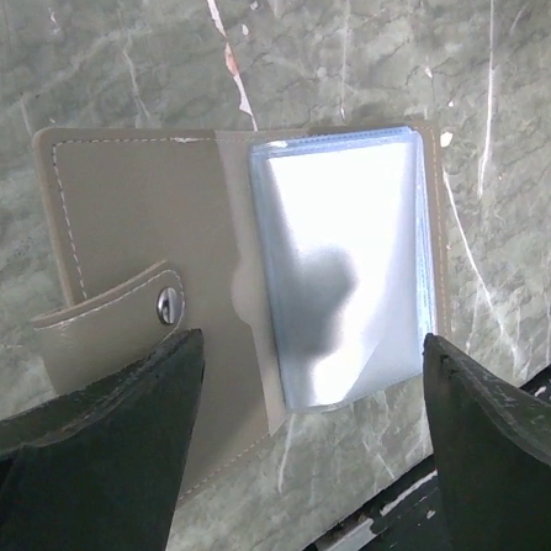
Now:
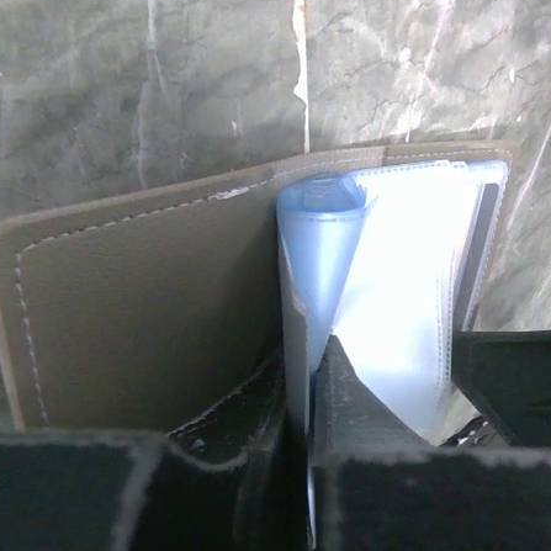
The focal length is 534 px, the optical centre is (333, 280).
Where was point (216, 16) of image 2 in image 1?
[173, 70]
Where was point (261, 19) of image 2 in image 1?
[204, 67]
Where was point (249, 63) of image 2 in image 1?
[202, 94]
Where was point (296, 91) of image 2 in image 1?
[241, 108]
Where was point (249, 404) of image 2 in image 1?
on the gripper
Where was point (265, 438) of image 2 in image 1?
on the gripper
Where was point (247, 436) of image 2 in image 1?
on the gripper
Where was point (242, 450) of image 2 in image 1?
on the gripper
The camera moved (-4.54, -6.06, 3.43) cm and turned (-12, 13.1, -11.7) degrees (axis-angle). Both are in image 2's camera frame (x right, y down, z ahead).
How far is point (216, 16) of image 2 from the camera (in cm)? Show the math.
Match in image 1: (173, 70)
Lens distortion: small
Corrected for the turn = (173, 70) rotated by (12, -13.1, 11.7) degrees = (68, -154)
Disparity in y = -154 - 16 = -170 px
Pixels from centre = -154 - 280 = -434 px
Depth = (focal length * move down - pixels from centre * move ahead) / disparity = (534 * (-6.06) - (-434) * 3.43) / (-170) = (-3236.04 - (-1488.62)) / (-170) = -1747.42 / (-170) = 10.3 cm
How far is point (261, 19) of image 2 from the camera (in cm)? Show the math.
Match in image 1: (204, 67)
Lens distortion: small
Corrected for the turn = (204, 67) rotated by (12, -13.1, 11.7) degrees = (110, -144)
Disparity in y = -144 - 19 = -163 px
Pixels from centre = -144 - 280 = -424 px
Depth = (focal length * move down - pixels from centre * move ahead) / disparity = (534 * (-6.06) - (-424) * 3.43) / (-163) = (-3236.04 - (-1454.32)) / (-163) = -1781.72 / (-163) = 10.9 cm
